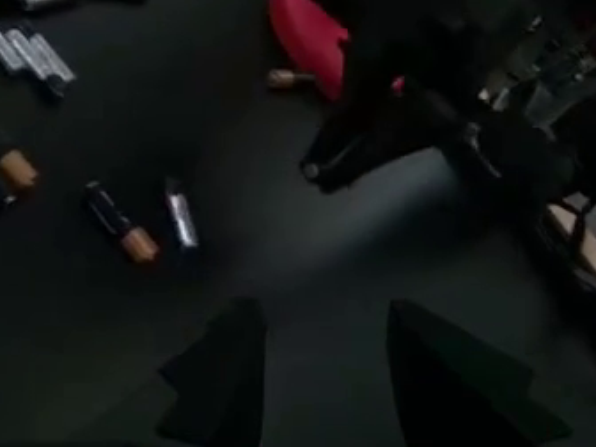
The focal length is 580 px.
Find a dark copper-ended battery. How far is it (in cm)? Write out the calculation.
Pixel: (139, 243)
Opposite edges: (85, 190), (153, 260)
Size in pixels = √((153 - 85)² + (260 - 190)²) = 98 px
Physical size ≈ 5.1 cm
Distance = focal length · physical size / size in pixels = 580 · 5.1 / 98 = 30.2 cm
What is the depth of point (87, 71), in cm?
34.9
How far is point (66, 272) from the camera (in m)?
0.285
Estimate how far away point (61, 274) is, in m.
0.283
